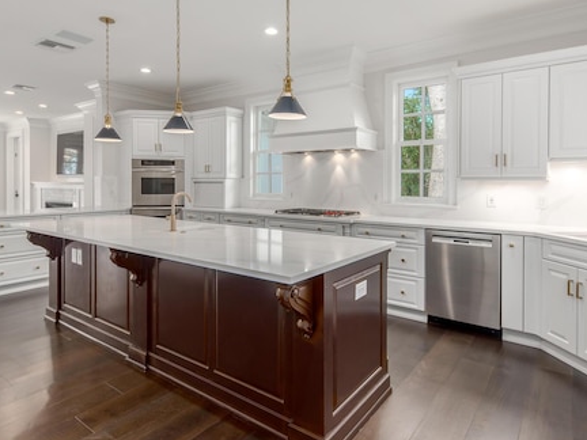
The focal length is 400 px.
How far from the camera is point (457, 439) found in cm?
216

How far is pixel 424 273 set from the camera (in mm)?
3783

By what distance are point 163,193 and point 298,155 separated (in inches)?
90.6

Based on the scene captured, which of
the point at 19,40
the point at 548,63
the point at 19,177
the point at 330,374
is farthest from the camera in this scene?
the point at 19,177

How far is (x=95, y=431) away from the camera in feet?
7.14

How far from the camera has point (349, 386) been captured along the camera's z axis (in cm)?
221

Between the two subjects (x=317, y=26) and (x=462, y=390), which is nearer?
(x=462, y=390)

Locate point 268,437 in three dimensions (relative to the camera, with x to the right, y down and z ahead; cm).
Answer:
(-13, 115, 216)

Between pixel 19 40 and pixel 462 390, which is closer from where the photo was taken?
pixel 462 390

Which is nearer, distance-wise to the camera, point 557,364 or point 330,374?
point 330,374

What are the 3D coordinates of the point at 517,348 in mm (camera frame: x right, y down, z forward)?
(1837, 1047, 3319)

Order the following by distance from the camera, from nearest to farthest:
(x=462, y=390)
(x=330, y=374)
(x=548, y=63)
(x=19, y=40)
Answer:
1. (x=330, y=374)
2. (x=462, y=390)
3. (x=548, y=63)
4. (x=19, y=40)

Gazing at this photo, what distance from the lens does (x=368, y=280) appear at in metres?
2.35

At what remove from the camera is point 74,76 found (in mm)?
5571

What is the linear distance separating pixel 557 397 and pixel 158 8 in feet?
13.8

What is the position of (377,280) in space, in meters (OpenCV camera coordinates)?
(0.51, 0.37, 2.45)

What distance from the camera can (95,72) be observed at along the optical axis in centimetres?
537

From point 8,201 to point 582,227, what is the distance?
1193 centimetres

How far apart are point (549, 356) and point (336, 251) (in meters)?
2.19

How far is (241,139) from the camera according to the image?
6009 millimetres

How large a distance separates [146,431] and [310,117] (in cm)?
353

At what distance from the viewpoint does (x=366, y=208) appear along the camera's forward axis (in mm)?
4841

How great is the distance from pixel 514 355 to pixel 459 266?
2.61 ft
